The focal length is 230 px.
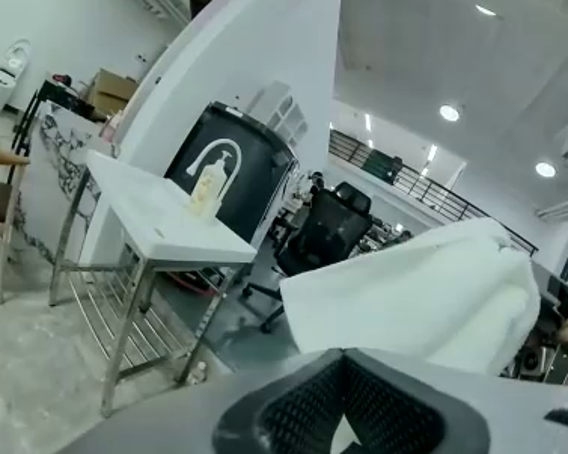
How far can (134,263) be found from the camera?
128.3 centimetres

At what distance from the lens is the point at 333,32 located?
9.081ft

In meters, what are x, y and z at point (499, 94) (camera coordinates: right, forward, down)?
(4.563, 3.231, -3.113)

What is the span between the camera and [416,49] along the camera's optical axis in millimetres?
4020

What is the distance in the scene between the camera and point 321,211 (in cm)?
180.5

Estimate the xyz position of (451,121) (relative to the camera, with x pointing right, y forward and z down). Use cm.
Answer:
(436.0, 479.7, -297.9)

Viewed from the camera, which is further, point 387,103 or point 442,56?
point 387,103

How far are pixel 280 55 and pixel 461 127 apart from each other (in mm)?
5341

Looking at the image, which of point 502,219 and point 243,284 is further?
point 502,219

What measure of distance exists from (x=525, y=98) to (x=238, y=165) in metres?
6.01

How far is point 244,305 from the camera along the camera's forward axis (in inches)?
60.29

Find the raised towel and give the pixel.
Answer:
(419, 299)

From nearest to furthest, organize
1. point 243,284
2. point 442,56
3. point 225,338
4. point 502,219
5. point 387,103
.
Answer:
point 225,338 → point 243,284 → point 442,56 → point 502,219 → point 387,103

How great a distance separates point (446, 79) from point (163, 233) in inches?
255.39

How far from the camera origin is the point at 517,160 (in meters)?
3.85

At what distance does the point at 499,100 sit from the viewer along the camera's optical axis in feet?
10.94

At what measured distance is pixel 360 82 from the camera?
6.14 metres

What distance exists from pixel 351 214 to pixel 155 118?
1.48 meters
